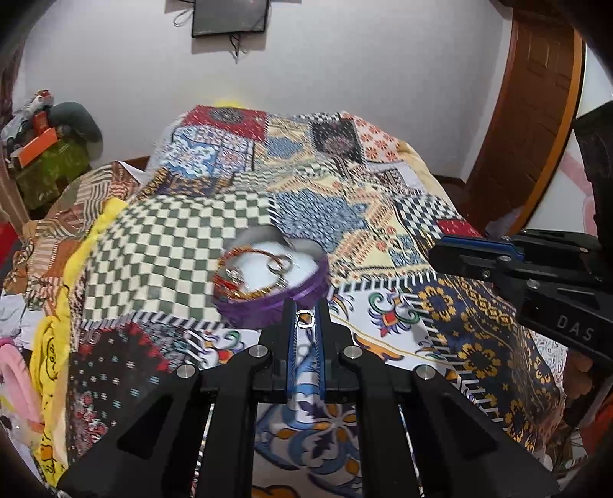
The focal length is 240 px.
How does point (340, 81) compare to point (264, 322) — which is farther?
point (340, 81)

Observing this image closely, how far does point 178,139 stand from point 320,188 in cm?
35.5

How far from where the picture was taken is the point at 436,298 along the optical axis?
201 mm

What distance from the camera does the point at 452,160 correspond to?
1769mm

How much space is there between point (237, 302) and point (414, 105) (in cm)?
178.9

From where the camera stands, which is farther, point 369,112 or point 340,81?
point 369,112

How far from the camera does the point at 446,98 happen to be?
130.6 centimetres

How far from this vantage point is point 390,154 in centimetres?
64.9

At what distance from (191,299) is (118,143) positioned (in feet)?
5.181

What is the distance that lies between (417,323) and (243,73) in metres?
1.419

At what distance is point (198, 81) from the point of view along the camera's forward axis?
0.985m

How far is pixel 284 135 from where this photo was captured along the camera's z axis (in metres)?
0.641

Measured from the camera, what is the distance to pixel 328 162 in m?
0.445

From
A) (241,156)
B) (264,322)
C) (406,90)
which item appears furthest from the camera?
(406,90)

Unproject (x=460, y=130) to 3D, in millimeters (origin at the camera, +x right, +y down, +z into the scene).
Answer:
(1316, -1004, 1527)

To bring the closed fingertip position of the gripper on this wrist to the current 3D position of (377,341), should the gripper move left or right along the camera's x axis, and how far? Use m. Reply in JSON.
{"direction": "right", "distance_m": 0.054}

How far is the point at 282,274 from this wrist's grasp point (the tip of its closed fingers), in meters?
0.070

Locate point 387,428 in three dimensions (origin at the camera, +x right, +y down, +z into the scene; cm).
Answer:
(2.1, 4.7, 4.5)

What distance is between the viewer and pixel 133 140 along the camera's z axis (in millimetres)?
1090

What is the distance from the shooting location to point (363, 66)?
1107 millimetres

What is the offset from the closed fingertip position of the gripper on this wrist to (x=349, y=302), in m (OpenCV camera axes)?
(0.035, 0.011, 0.058)

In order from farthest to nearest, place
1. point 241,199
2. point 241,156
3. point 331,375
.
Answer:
point 241,156 > point 241,199 > point 331,375

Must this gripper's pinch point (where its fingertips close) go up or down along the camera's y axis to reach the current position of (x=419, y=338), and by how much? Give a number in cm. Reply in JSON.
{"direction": "down", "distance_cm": 4.0}

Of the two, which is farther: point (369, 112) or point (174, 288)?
point (369, 112)

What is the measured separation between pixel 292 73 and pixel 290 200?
4.013 ft

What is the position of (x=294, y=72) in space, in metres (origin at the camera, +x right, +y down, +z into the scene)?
(-0.076, -1.005, 1.091)

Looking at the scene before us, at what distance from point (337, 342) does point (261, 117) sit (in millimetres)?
726
